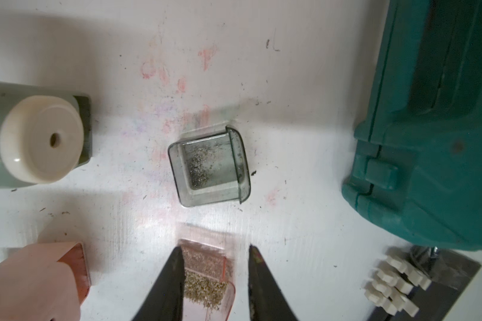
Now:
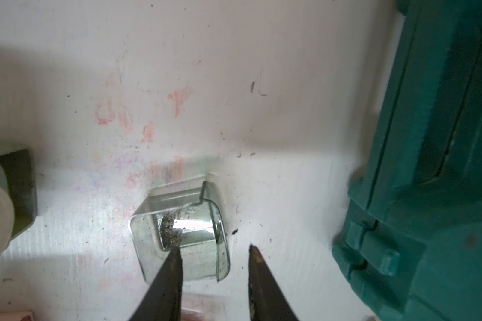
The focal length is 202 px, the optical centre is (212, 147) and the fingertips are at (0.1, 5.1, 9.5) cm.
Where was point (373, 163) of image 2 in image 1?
[373, 99]
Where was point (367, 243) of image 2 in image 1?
[370, 167]
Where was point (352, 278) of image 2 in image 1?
[359, 202]
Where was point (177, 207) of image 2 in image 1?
[205, 143]
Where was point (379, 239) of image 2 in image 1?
[380, 161]
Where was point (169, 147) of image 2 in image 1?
[198, 97]
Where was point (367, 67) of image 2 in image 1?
[366, 25]
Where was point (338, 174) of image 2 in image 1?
[345, 120]
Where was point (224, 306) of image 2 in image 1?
[244, 244]
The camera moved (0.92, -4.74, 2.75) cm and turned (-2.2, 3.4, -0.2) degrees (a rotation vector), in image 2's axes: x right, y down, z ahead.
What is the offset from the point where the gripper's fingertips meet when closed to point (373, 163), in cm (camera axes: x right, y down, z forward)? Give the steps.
Match in image 1: (373, 99)
Lens distortion: small
Corrected for the turn = (373, 99) rotated by (2.2, -3.4, 0.2) degrees = (356, 94)
Disparity in y = 94 - 163 = -69 px
Pixels from centre = 94 - 147 = -53 px
Depth = (focal length × move down - pixels from centre × move ahead) / disparity = (202 × (-4.74) - (-53) × 2.75) / (-69) = (-957.48 - (-145.75)) / (-69) = -811.73 / (-69) = 11.8 cm
Right of the camera = (x - centre x) × depth / focal length = (373 - 212) × 11.8 / 202 = 9.4 cm
Down from the camera = (y - centre y) × depth / focal length = (163 - 147) × 11.8 / 202 = 0.9 cm
Offset = (right, down, depth) - fingertips = (9.4, 0.9, 11.8) - (0.1, 5.1, 9.5) = (9.3, -4.2, 2.3) cm
Would closing now pinch that exact spot? no
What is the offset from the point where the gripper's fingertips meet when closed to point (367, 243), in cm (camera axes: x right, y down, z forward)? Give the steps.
Match in image 1: (370, 167)
Lens distortion: small
Corrected for the turn = (370, 167) rotated by (2.2, -3.4, 0.2) degrees = (351, 159)
Disparity in y = 159 - 243 = -84 px
Pixels from centre = 159 - 147 = 12 px
Depth = (focal length × move down - pixels from centre × move ahead) / disparity = (202 × (-4.74) - 12 × 2.75) / (-84) = (-957.48 - 33) / (-84) = -990.48 / (-84) = 11.8 cm
Right of the camera ≈ 9.1 cm
Down from the camera ≈ 5.3 cm
Offset = (right, down, depth) - fingertips = (9.1, 5.3, 11.8) - (0.1, 5.1, 9.5) = (9.0, 0.2, 2.3) cm
Would closing now pinch that exact spot? no
